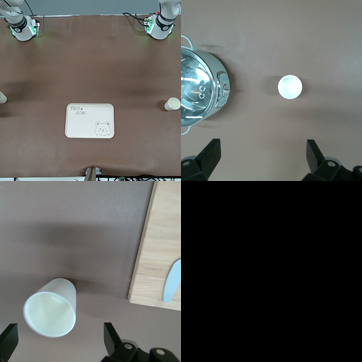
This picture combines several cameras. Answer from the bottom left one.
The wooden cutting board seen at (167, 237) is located 19.2 centimeters from the end effector's fingertips.
